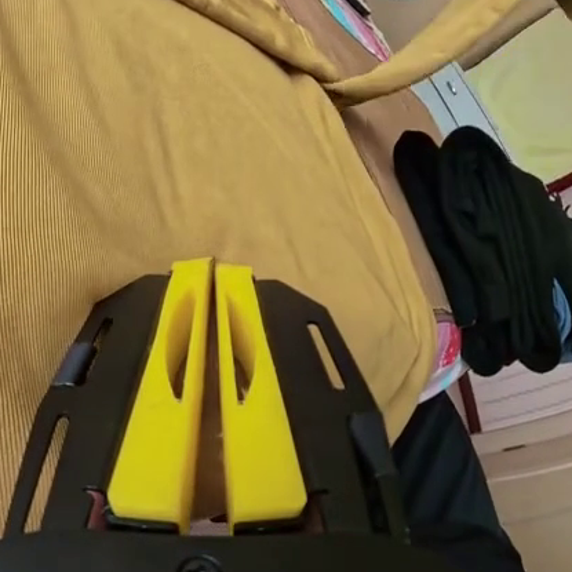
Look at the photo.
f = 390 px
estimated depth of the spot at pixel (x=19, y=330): 0.09 m
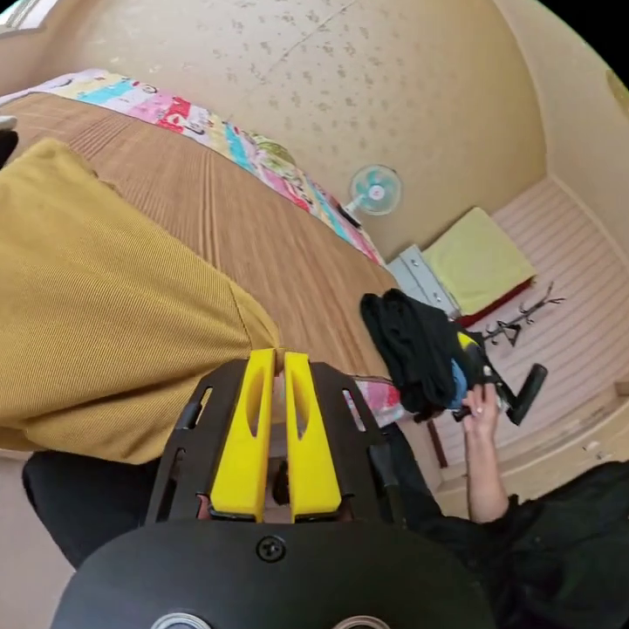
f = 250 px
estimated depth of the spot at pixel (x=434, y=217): 2.50 m
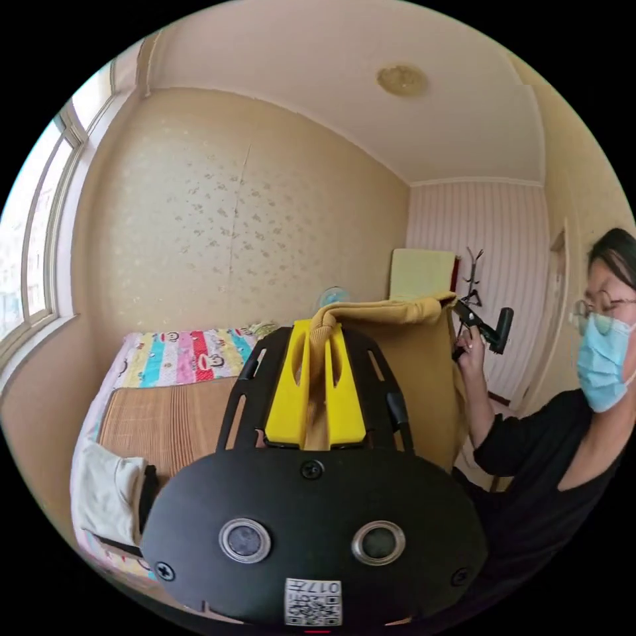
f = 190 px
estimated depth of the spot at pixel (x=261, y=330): 1.63 m
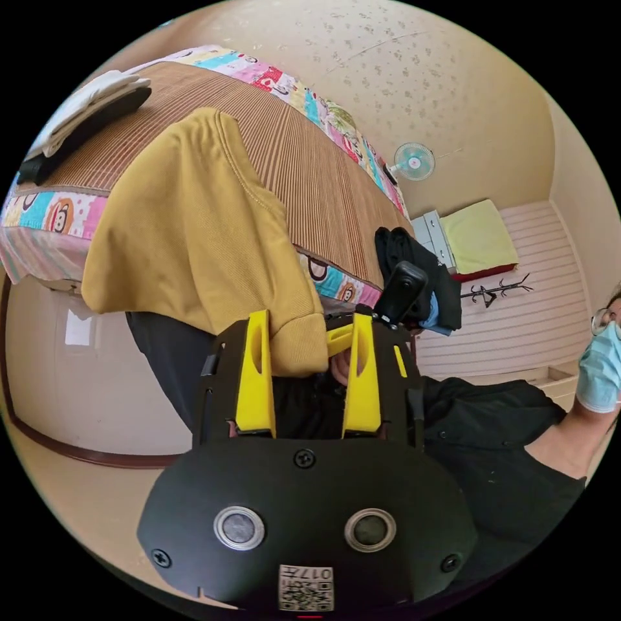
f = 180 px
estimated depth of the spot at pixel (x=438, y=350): 2.32 m
